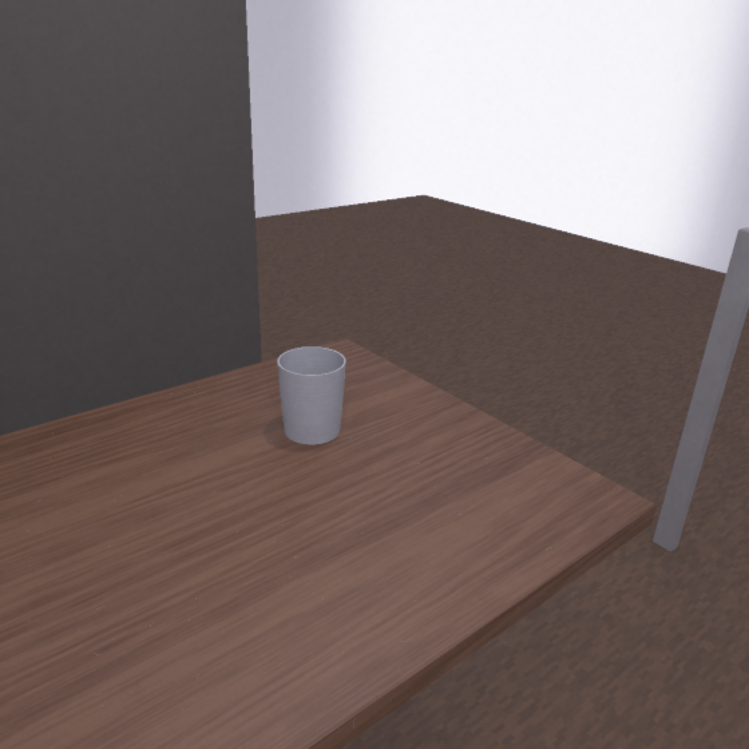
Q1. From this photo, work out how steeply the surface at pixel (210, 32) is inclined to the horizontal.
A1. 90 degrees.

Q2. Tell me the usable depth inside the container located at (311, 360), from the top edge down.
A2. 9 centimetres.

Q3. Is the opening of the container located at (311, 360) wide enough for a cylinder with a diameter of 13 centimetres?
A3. Nope.

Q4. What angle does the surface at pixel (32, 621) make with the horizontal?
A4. 0 degrees.

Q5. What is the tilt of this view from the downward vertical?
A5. 64 degrees.

